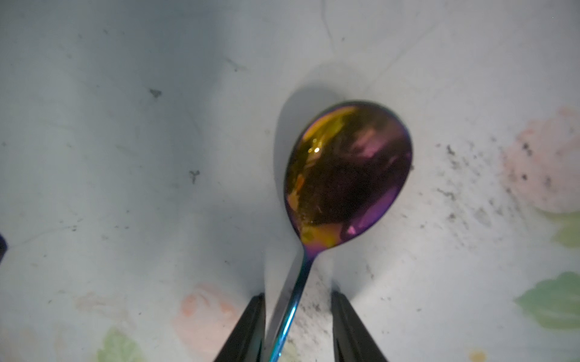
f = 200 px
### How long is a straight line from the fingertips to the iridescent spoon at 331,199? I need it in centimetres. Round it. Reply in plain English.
The iridescent spoon at 331,199 is located 5 centimetres from the end effector's fingertips.

